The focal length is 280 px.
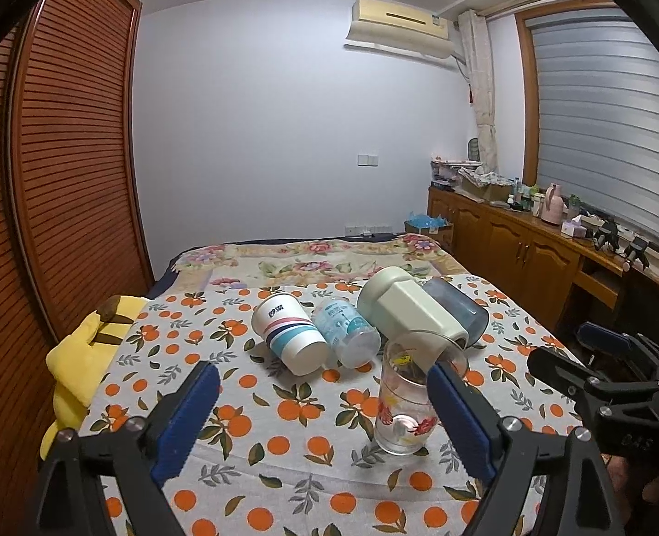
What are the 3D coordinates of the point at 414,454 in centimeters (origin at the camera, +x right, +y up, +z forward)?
(7.9, -16.9, 21.1)

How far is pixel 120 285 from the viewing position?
894 mm

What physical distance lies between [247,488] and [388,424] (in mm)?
131

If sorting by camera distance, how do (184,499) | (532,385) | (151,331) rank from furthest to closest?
(151,331) → (532,385) → (184,499)

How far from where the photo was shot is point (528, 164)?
162.5cm

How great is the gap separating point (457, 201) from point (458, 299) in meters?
1.902

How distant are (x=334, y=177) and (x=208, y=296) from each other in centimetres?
191.2

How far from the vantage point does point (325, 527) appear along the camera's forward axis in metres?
0.147

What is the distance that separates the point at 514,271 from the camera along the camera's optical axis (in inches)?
57.52

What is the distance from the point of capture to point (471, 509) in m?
0.148

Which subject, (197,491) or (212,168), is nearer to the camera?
(197,491)

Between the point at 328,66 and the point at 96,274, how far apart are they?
209.3 cm

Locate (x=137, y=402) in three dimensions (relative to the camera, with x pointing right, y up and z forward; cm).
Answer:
(-21.9, -14.8, 23.9)

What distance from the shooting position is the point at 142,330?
360mm

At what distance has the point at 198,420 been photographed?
0.277 ft

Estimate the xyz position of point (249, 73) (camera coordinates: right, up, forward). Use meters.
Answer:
(-0.588, 1.480, 1.717)

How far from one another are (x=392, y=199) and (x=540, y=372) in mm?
2383

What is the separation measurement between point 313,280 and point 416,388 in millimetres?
961

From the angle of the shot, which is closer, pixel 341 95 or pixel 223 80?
pixel 223 80

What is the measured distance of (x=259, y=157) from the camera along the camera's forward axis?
2.006 m

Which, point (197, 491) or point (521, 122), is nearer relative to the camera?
point (197, 491)

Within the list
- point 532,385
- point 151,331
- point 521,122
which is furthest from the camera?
point 521,122

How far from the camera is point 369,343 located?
1.030 ft
